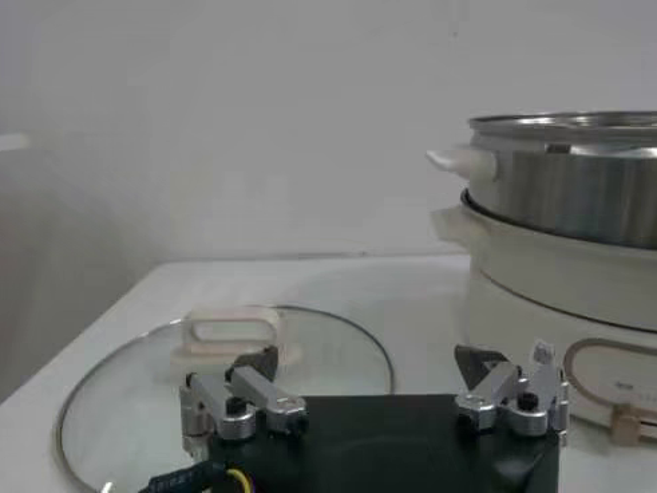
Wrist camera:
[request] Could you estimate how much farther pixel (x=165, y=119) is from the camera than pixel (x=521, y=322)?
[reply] Roughly 31.6 cm
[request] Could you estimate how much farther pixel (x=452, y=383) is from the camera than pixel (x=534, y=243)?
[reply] Roughly 7.3 cm
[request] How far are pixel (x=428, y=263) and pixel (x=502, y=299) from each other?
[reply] Roughly 31.2 cm
